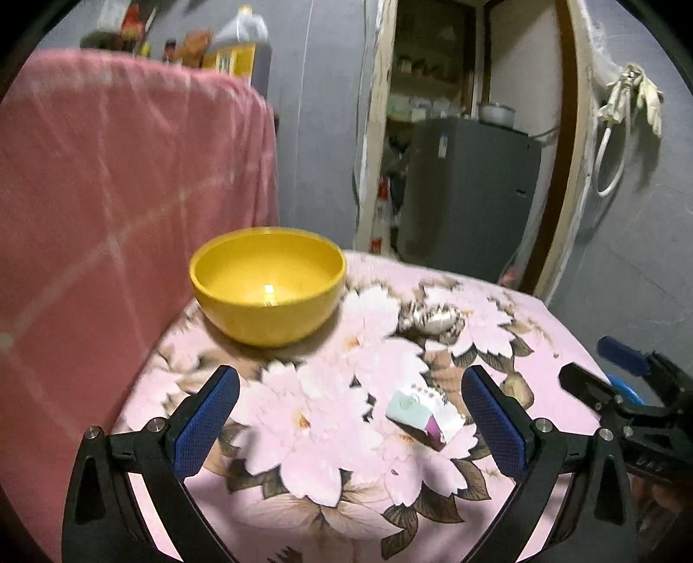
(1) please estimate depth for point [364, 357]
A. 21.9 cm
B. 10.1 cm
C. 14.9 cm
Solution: A
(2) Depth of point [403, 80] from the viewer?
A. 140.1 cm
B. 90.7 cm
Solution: A
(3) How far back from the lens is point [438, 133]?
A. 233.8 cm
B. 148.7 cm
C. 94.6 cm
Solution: C
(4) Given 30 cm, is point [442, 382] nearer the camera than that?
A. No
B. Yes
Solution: B
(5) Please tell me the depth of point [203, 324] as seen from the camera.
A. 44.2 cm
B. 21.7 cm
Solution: B
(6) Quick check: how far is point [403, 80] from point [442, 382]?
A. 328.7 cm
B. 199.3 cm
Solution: B
